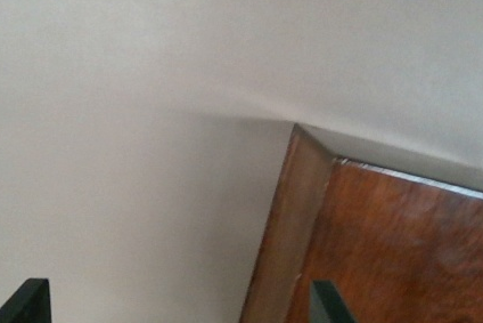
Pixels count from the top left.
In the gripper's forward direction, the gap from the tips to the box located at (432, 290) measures 222 millimeters.
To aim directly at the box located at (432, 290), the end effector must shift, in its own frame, down.
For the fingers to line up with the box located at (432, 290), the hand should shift 212 millimeters right.
